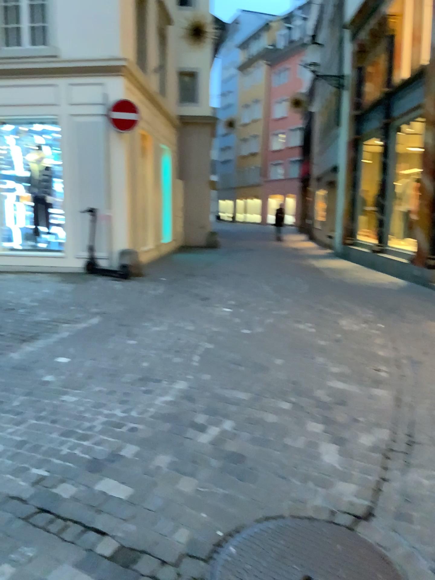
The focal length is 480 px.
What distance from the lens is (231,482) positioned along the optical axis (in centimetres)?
231

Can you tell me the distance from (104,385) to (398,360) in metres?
2.42

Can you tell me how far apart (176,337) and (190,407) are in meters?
1.57

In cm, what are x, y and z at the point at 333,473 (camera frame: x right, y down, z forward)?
(58, 94, 240)

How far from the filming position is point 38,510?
6.78 feet

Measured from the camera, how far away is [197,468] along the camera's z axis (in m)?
2.41

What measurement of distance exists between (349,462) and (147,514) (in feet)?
3.53

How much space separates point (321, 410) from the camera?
310cm

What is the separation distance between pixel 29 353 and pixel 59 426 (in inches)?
62.4

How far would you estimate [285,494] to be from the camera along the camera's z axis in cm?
223

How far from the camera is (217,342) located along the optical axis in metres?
4.47

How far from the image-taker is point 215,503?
2.16 m

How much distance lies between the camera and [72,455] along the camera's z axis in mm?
2502

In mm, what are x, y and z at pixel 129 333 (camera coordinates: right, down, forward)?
(-865, 489, 4789)

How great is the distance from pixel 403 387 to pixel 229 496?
185 centimetres

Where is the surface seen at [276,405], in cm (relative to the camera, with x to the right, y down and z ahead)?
(39, 79, 315)

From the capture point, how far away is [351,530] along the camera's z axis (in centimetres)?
201
